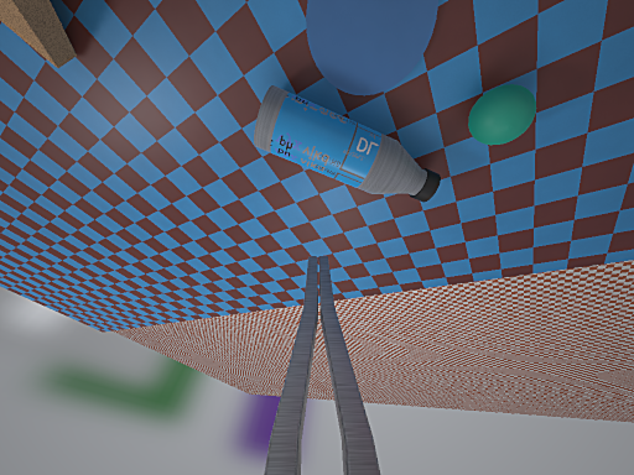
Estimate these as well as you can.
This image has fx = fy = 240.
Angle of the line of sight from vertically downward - 47 degrees
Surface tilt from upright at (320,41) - 90 degrees
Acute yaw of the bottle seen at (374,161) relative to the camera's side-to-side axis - 19 degrees
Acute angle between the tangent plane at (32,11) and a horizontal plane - 90 degrees
